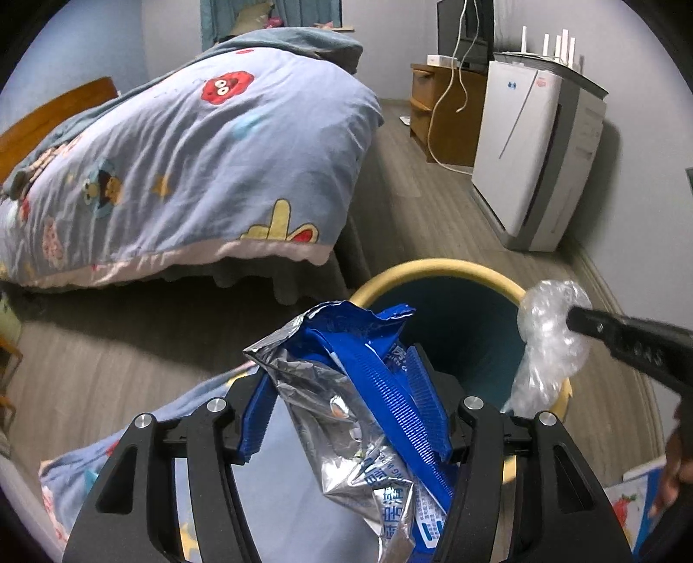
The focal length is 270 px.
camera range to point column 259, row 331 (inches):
22
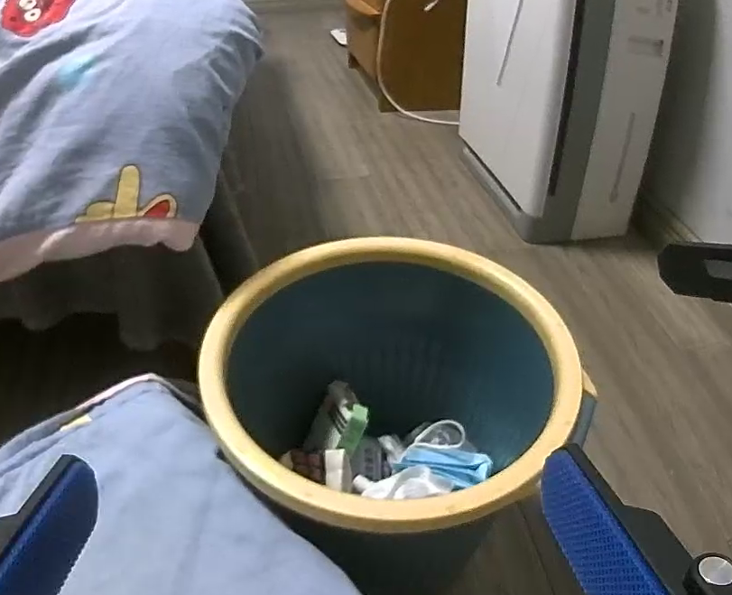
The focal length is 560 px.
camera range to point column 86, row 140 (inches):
14
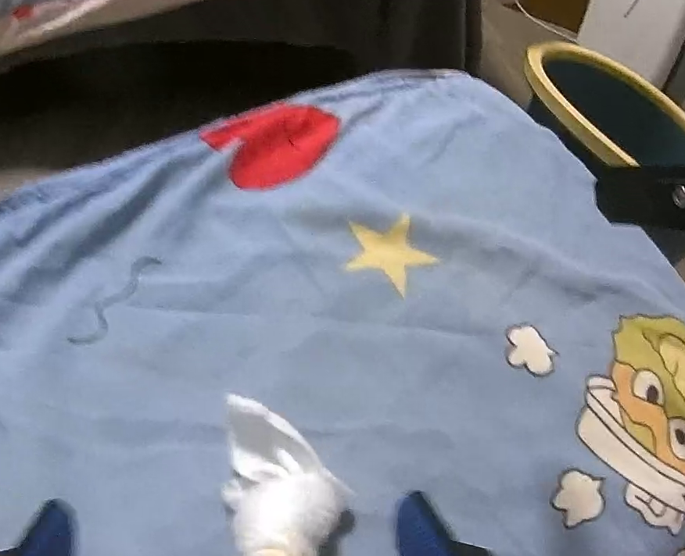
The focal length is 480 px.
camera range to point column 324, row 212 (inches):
11
